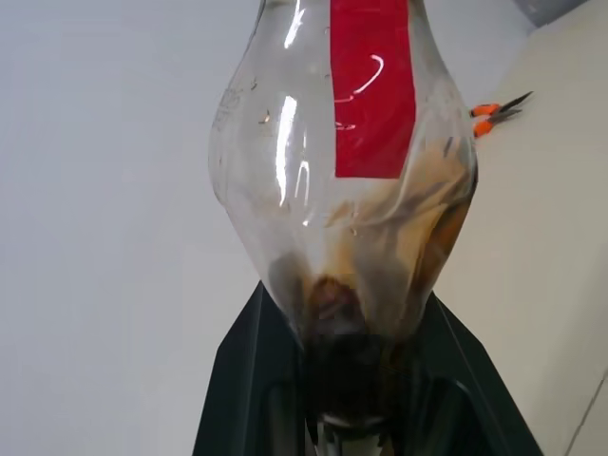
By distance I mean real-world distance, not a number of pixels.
Pixel (321, 361) and pixel (357, 389) are 0.009 meters apart.
Seen from the camera, pixel (336, 354) lies at a depth of 0.063 meters.
In camera coordinates, pixel (602, 418) has a depth of 0.213 meters.
The camera sees pixel (313, 442) at a depth of 0.069 meters.
